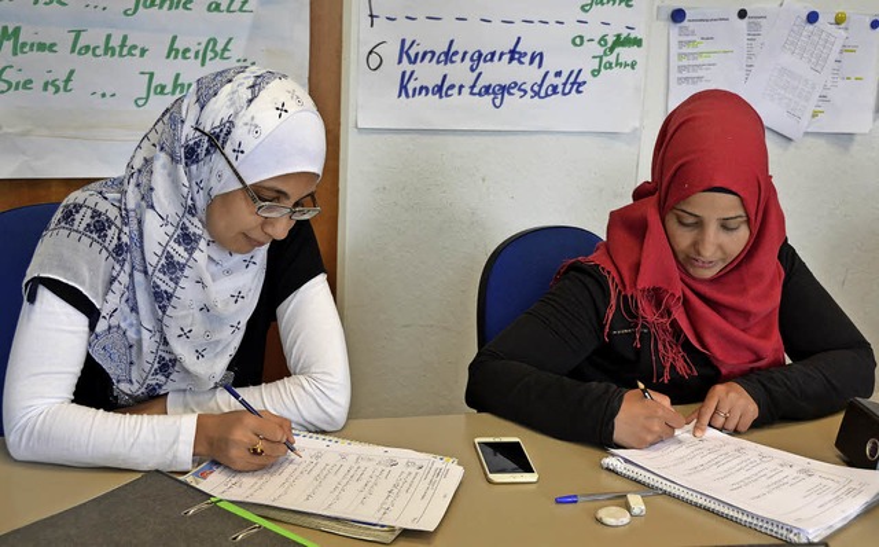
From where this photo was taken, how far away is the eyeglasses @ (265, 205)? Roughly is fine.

1.6 meters.

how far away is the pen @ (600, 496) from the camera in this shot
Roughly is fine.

1.5 meters.

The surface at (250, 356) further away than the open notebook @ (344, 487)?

Yes.

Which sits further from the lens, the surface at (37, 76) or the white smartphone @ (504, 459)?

The surface at (37, 76).

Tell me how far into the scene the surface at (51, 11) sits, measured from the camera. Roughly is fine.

2.0 meters.

